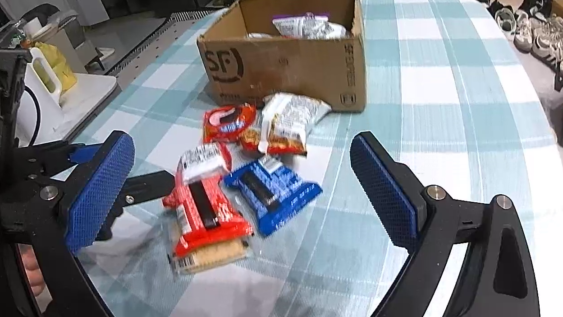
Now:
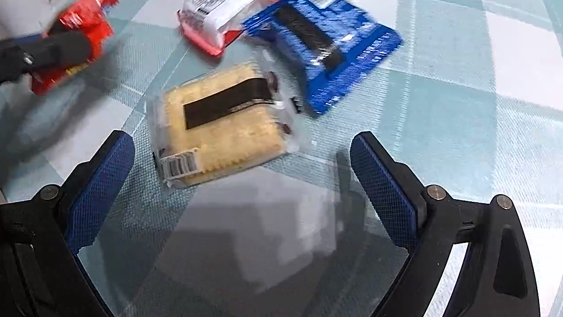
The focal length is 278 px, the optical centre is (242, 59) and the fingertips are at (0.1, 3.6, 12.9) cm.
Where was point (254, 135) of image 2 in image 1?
[226, 246]
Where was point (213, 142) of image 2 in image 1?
[203, 249]
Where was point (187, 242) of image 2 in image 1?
[190, 302]
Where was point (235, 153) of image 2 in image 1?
[216, 255]
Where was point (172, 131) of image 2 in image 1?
[179, 242]
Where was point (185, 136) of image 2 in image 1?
[187, 245]
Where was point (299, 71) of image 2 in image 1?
[254, 211]
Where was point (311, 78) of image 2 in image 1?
[260, 217]
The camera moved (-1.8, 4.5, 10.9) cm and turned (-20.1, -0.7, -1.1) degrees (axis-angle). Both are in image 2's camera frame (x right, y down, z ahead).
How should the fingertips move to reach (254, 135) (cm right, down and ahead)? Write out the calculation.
Match in image 1: (226, 246)
Lens distortion: too large to triangulate
Estimated depth ≈ 12.9 cm
Right of the camera = (x − centre x) × depth ÷ focal length = (254 − 242) × 12.9 ÷ 278 = 0.6 cm
Down from the camera = (y − centre y) × depth ÷ focal length = (135 − 59) × 12.9 ÷ 278 = 3.5 cm
Offset = (right, down, depth) − fingertips = (0.6, 3.5, 12.9) − (0.1, 3.6, 12.9) = (0.5, -0.1, 0.0) cm
Between the fingers? yes
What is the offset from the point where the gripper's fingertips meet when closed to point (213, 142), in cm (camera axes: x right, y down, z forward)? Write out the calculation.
Match in image 1: (203, 249)
Lens distortion: too large to triangulate
Estimated depth ≈ 13.3 cm
Right of the camera = (x − centre x) × depth ÷ focal length = (213 − 242) × 13.3 ÷ 278 = -1.4 cm
Down from the camera = (y − centre y) × depth ÷ focal length = (142 − 59) × 13.3 ÷ 278 = 4.0 cm
Offset = (right, down, depth) − fingertips = (-1.4, 4.0, 13.3) − (0.1, 3.6, 12.9) = (-1.5, 0.4, 0.4) cm
Between the fingers? yes
